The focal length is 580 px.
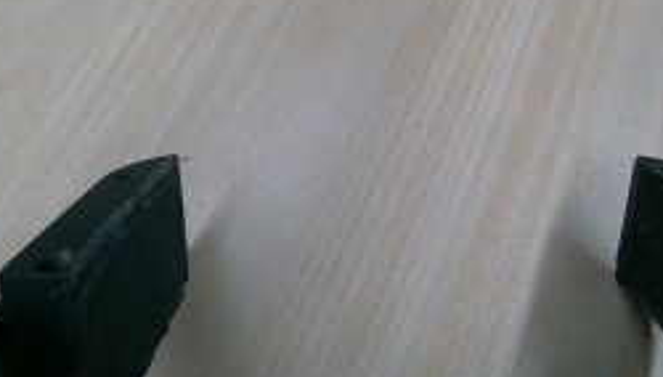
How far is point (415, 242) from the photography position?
0.107m

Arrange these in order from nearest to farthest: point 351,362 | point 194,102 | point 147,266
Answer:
point 147,266 → point 351,362 → point 194,102

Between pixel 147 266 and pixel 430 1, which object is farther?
pixel 430 1

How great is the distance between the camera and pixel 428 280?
104 millimetres

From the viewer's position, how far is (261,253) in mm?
107

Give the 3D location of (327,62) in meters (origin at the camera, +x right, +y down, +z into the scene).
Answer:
(-0.001, -0.028, 0.125)

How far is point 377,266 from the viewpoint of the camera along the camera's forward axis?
0.346ft

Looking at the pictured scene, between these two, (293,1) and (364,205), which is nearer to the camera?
(364,205)

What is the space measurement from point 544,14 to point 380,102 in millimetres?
46

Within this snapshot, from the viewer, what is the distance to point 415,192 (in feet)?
0.365

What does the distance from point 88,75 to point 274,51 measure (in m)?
0.041

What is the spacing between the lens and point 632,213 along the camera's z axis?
8.6 cm

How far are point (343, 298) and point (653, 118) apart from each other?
7.4 centimetres

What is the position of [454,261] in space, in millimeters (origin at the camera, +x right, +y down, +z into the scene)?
(23, 13, 105)

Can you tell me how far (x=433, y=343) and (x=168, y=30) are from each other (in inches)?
3.48

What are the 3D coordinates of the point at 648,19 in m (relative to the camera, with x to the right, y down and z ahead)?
(0.073, -0.039, 0.127)

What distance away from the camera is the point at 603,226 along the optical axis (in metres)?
0.107

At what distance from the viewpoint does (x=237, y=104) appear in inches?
4.77

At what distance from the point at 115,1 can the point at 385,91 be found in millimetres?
68

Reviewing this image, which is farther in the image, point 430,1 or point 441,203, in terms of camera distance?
point 430,1

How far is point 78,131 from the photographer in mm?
120

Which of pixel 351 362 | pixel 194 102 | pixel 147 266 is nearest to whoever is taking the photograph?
pixel 147 266
